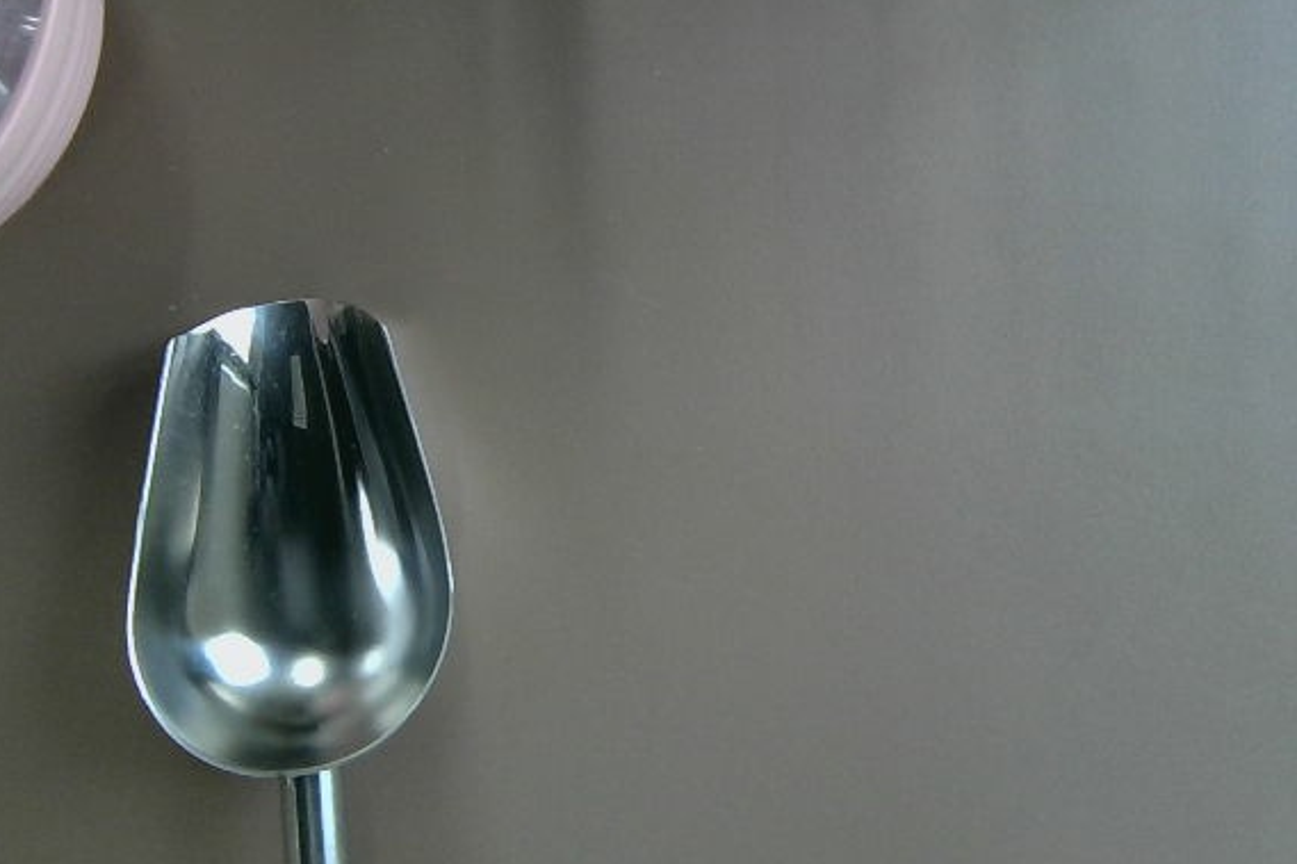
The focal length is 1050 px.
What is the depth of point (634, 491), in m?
0.362
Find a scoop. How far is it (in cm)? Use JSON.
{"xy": [290, 566], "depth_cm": 33.1}
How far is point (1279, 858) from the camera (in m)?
0.376
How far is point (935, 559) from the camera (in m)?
0.368
